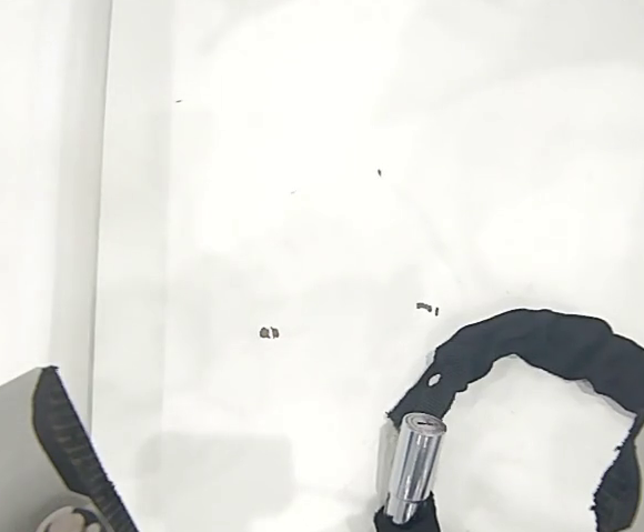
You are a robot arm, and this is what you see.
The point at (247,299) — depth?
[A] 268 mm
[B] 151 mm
A
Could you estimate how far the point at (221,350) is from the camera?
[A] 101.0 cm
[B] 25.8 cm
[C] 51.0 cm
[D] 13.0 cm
B
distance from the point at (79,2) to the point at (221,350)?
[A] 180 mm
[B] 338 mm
A
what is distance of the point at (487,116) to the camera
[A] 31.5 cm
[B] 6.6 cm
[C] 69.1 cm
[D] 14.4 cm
A
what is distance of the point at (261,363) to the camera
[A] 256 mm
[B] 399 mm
A
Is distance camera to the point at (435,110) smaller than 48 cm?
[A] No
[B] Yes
B
